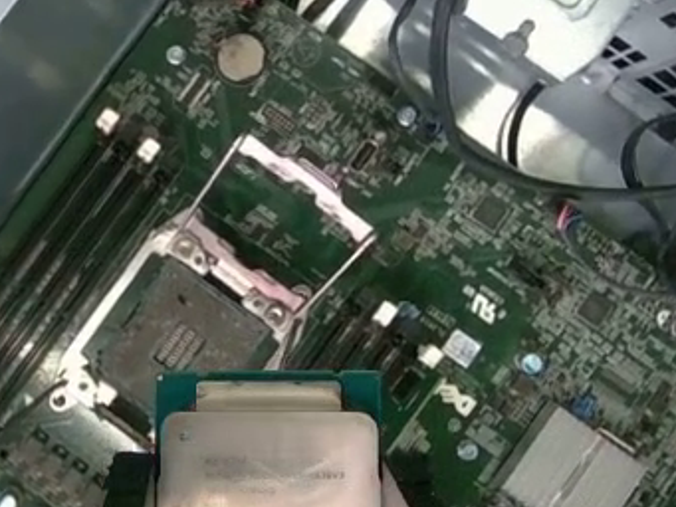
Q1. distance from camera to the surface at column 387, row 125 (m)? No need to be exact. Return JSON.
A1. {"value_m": 0.33}

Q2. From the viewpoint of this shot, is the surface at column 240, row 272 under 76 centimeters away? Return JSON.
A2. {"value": true}

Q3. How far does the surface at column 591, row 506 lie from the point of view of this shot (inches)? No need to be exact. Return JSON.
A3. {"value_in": 13}

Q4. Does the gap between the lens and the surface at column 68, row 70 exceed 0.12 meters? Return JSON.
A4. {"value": true}

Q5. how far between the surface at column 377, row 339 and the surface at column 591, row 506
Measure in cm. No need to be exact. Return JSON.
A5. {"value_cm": 11}

